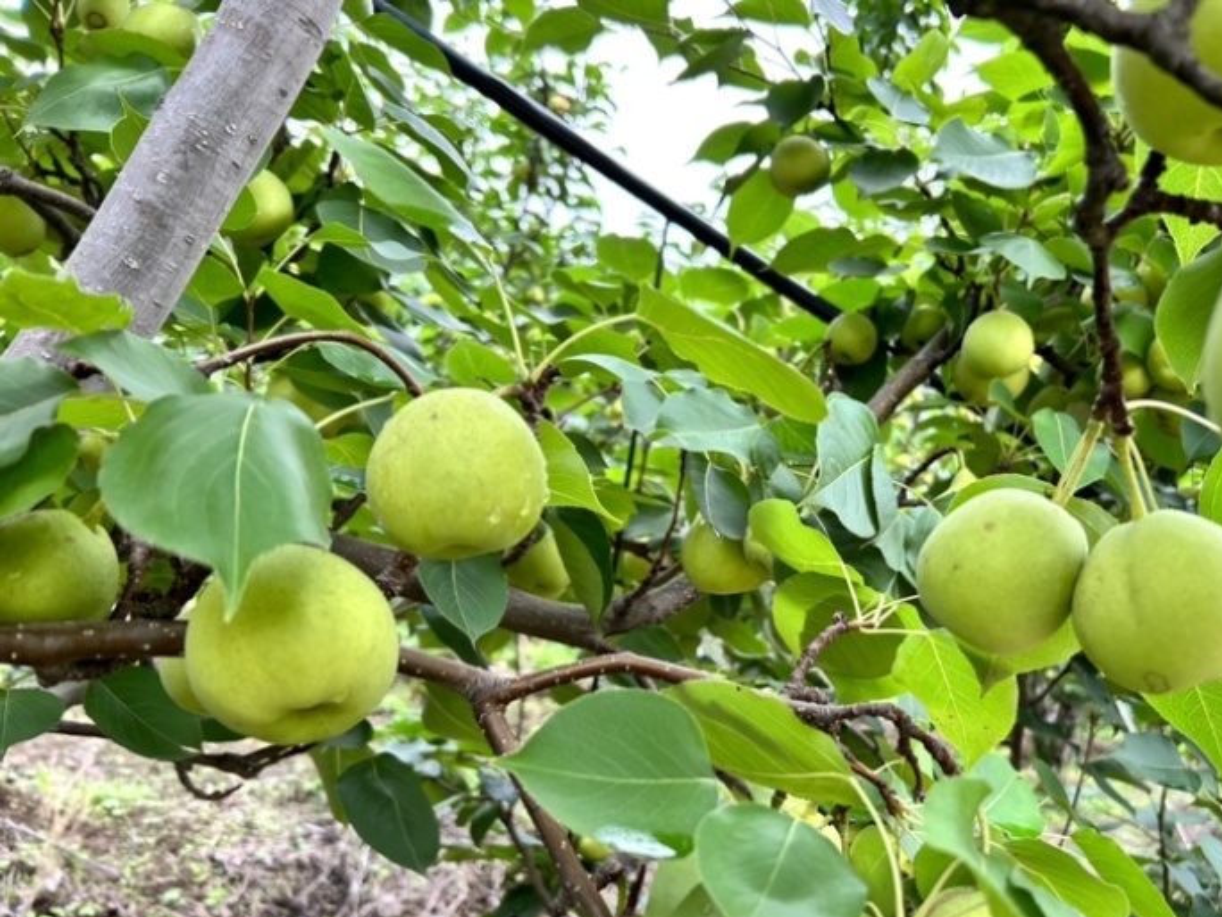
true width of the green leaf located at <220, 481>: 6.2 centimeters.
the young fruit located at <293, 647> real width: 6.0 centimeters.
